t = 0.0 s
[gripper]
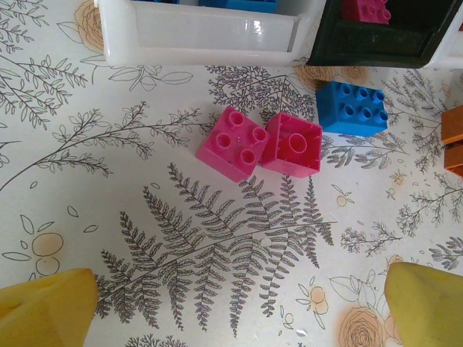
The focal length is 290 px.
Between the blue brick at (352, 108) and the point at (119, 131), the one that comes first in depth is the point at (119, 131).
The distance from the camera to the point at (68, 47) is 163 mm.
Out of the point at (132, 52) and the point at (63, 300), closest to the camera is the point at (63, 300).
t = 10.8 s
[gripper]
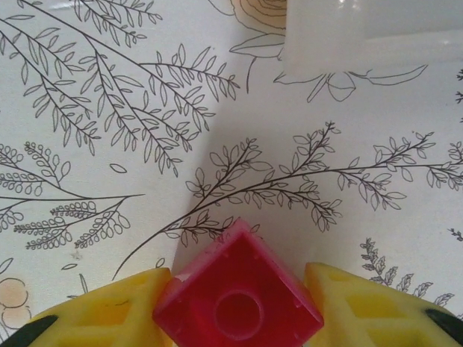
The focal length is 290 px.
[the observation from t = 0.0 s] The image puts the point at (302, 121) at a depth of 180 mm.
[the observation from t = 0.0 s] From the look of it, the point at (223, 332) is 158 mm from the camera.
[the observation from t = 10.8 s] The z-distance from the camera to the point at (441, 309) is 63 mm.
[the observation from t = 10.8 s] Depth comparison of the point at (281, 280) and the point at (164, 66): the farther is the point at (164, 66).
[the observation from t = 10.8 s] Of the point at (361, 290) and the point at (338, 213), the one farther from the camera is the point at (338, 213).
